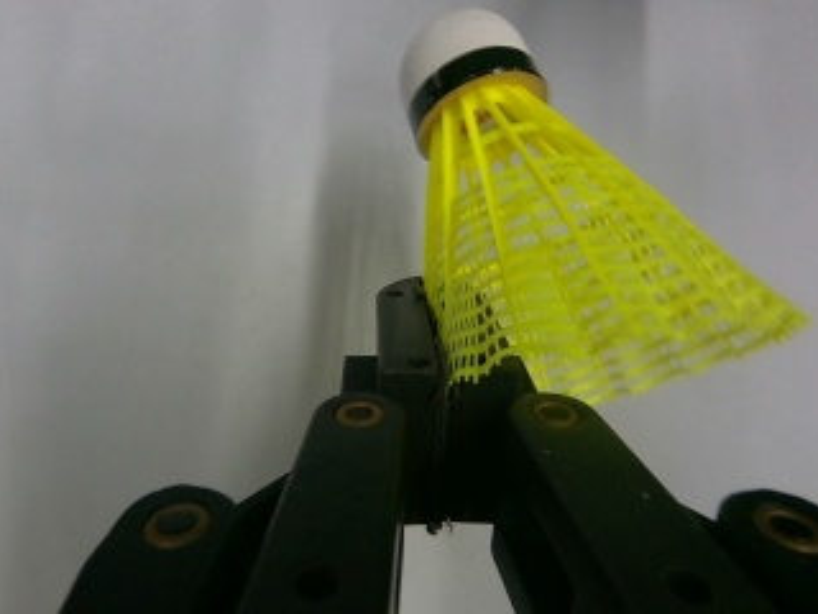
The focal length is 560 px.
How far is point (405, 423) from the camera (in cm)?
7.6
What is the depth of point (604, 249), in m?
0.087
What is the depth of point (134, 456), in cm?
14.6
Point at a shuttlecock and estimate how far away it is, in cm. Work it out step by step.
Location: (573, 275)
Edge pixels: (507, 354), (647, 184)
Span in the image = sqrt((647 - 507)**2 + (354 - 184)**2) = 220 px
Actual span ~ 3.5 cm
Depth = focal length * actual span / span in the image = 560 * 3.5 / 220 = 8.9 cm
